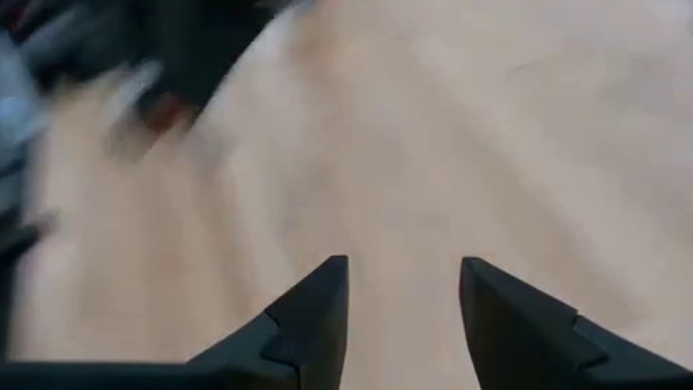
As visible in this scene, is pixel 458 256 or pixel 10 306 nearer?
pixel 458 256

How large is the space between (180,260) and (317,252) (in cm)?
11.7

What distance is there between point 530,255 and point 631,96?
19.0 cm

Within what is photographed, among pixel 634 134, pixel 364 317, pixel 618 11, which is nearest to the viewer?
pixel 364 317

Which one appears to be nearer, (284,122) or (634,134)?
(634,134)

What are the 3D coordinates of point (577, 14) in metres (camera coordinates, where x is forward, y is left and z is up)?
(0.461, -0.246, 0.192)

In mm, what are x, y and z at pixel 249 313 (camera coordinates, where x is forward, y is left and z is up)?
(334, 71, -87)

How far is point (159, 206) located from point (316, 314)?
382mm

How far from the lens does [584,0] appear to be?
0.473 m

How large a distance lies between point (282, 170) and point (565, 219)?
0.789 ft

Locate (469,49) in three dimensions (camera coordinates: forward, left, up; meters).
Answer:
(0.463, -0.130, 0.153)

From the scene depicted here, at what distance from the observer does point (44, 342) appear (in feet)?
1.161

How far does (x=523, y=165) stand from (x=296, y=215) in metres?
0.193

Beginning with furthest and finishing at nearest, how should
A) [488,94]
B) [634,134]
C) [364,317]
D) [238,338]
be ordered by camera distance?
[488,94] > [634,134] > [364,317] > [238,338]

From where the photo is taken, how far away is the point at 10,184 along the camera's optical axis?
1.570ft

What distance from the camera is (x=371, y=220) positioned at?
0.360 metres

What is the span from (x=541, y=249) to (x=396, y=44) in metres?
0.283

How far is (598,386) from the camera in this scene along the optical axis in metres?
0.053

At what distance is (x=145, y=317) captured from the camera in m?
0.350

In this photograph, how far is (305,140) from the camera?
1.411 feet

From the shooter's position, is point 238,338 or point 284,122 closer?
point 238,338

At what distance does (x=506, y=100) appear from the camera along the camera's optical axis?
409 millimetres

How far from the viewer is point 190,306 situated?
347mm
